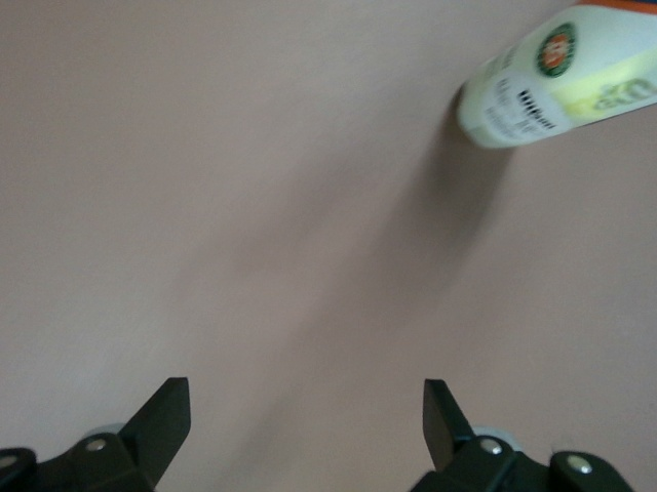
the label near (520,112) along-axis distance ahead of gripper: 12.4 centimetres
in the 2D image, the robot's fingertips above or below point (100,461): above
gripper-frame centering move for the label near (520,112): right: 14.2 centimetres, up: 14.8 centimetres
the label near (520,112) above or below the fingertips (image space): above
